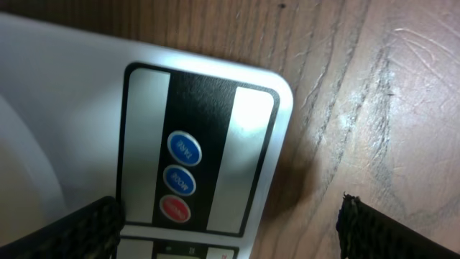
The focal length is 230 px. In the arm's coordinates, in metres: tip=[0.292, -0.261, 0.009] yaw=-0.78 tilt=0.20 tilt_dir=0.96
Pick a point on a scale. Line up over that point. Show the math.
Scale: at (155, 121)
Spot straight below the gripper: (229, 206)
Gap right in the picture ≈ -0.027 m
Gap up in the picture ≈ 0.038 m
Picture right, in the arm's axes = (cos(yaw), sin(yaw)) = (cos(-0.78), sin(-0.78)) = (0.711, -0.703)
Picture up, in the arm's axes = (-sin(yaw), cos(yaw)) = (0.703, 0.711)
Move = gap right * picture right + gap up * picture up = -0.027 * (0.711, -0.703) + 0.038 * (0.703, 0.711) = (0.008, 0.046) m
Target = tip + move = (0.292, -0.261) + (0.008, 0.046) = (0.300, -0.215) m
Distance to move = sqrt(0.008^2 + 0.046^2) = 0.047 m
Already lined up (within 0.02 m)? 0.047 >= 0.02, so no
